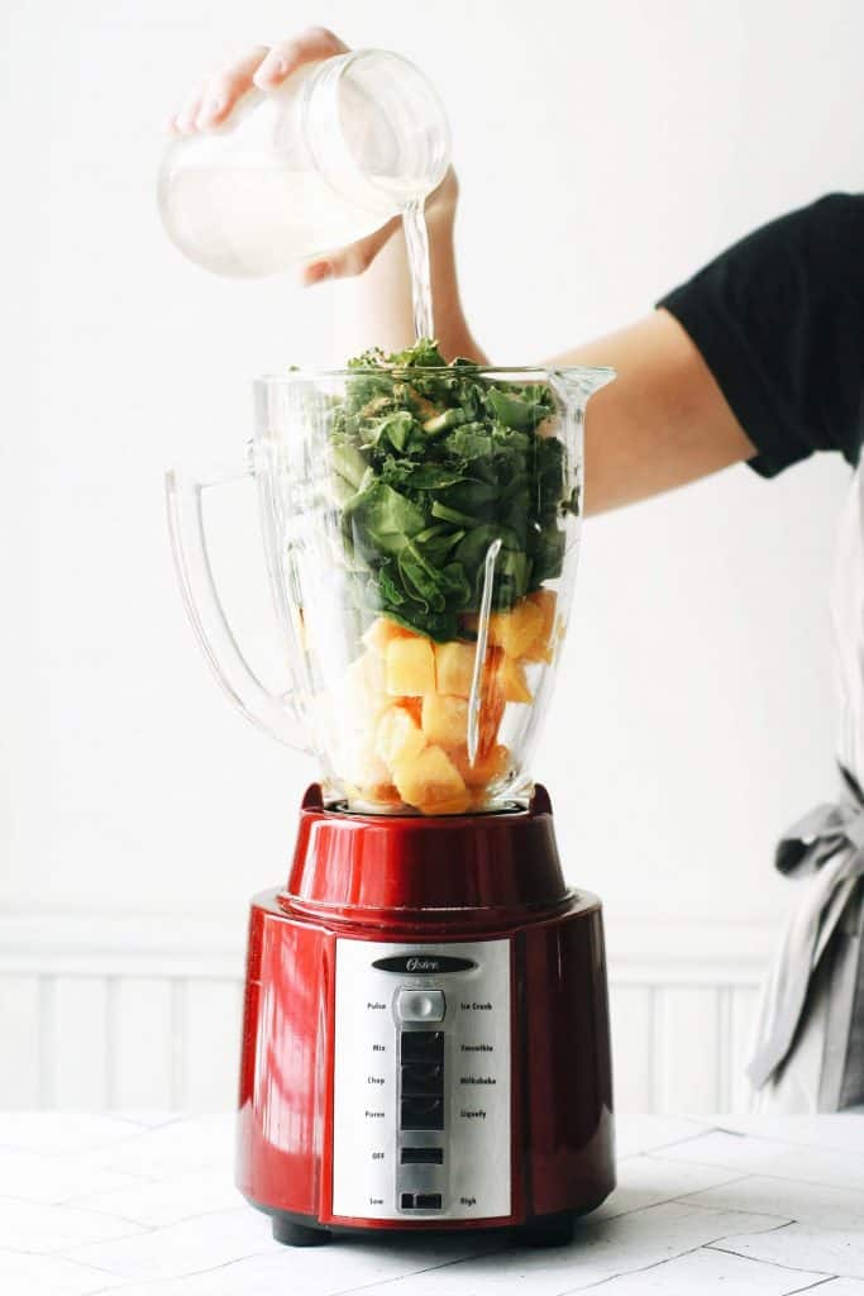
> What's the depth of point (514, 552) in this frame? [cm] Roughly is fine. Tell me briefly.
I'd estimate 100 centimetres.
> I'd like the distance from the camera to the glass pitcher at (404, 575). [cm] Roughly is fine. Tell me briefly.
I'd estimate 99 centimetres.
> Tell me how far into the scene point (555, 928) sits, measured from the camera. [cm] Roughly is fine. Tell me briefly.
99 centimetres, roughly.
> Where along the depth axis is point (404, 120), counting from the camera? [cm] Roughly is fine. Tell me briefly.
Looks like 109 centimetres.
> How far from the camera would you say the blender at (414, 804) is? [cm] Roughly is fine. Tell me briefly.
About 101 centimetres.
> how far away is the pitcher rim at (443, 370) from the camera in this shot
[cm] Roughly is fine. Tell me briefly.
97 centimetres, roughly.
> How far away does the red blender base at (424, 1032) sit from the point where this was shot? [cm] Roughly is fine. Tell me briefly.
The camera is 97 centimetres from the red blender base at (424, 1032).
